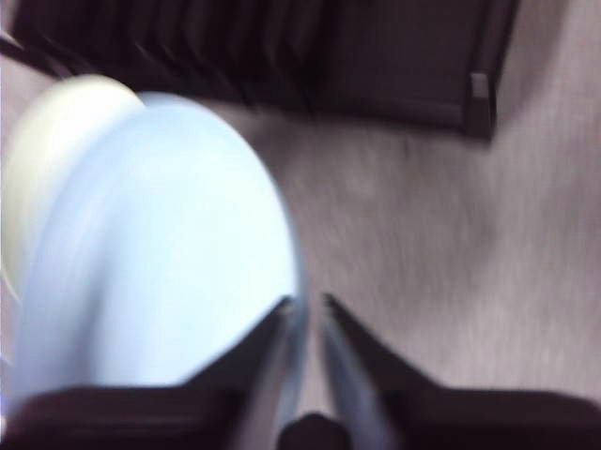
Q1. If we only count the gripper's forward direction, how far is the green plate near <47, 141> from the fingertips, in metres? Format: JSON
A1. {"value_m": 0.187}

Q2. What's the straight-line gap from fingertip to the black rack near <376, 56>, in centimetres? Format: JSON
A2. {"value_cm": 20.6}

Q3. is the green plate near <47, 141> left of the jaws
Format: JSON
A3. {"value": true}

